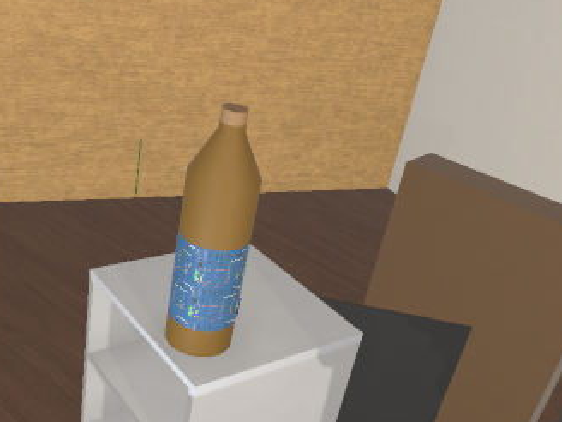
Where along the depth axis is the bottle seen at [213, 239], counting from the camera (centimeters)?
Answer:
The distance from the camera to the bottle seen at [213, 239] comes out to 80.2 cm.
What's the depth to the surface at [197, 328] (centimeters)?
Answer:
The range from the camera to the surface at [197, 328] is 85.3 cm.
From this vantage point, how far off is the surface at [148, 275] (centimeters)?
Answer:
Along the camera's viewing axis, the surface at [148, 275] is 102.4 cm out.
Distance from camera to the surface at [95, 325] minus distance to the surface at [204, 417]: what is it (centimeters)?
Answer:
Measured from the camera, the surface at [95, 325] sits behind the surface at [204, 417] by 19.0 cm.
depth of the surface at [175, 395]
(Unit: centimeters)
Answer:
From the viewpoint of this photo, the surface at [175, 395] is 101.3 cm away.
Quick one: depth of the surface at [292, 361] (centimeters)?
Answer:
The surface at [292, 361] lies at roughly 91.8 cm from the camera.
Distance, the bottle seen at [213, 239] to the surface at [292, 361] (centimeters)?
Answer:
The 3D distance between the bottle seen at [213, 239] and the surface at [292, 361] comes to 22.2 cm.
